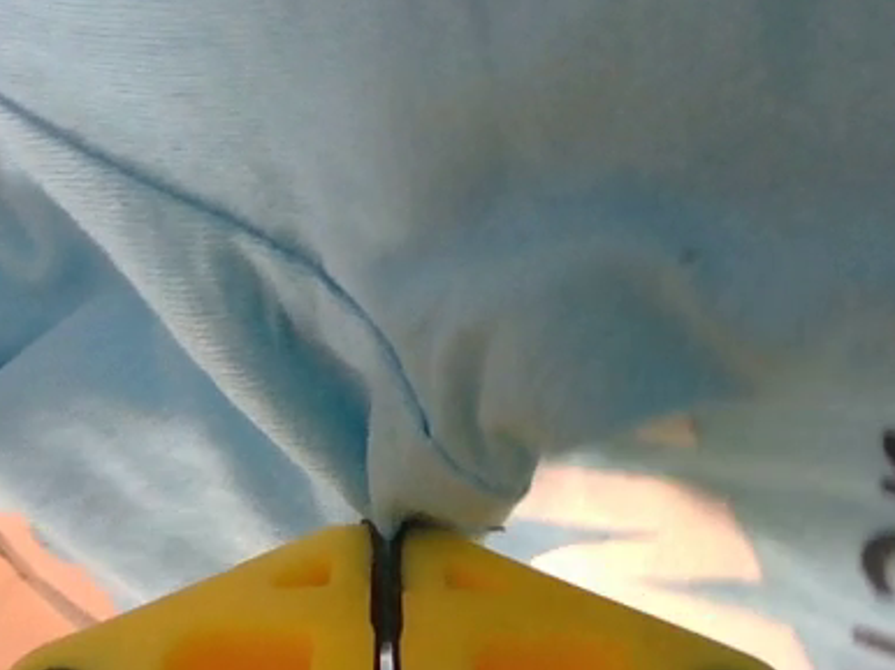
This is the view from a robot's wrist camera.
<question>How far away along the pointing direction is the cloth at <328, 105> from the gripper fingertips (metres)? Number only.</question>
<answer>0.010</answer>
